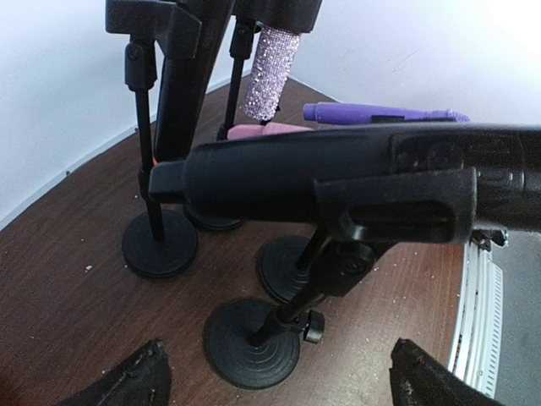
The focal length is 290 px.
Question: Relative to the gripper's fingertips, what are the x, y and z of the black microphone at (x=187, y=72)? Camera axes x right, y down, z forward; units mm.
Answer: (-60, -143, 70)

